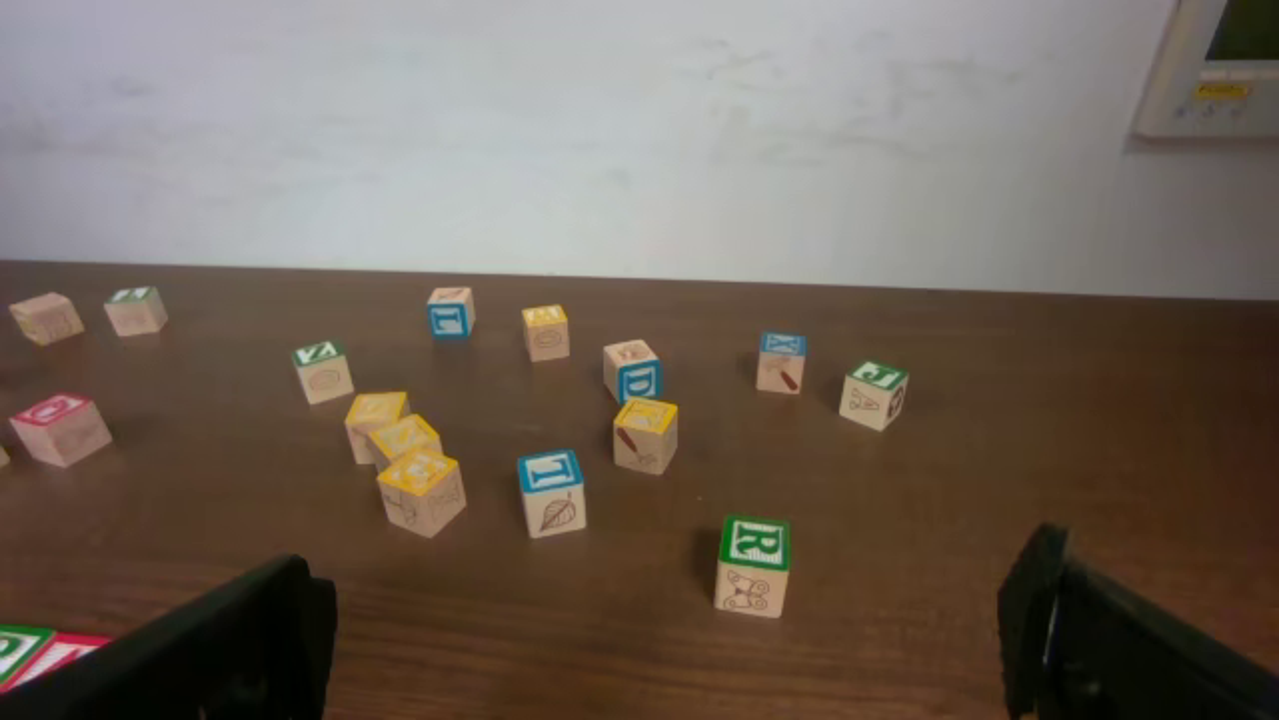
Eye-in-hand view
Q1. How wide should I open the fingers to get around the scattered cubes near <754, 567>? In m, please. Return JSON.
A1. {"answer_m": 0.030}

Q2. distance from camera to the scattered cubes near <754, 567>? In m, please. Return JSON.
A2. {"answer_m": 0.278}

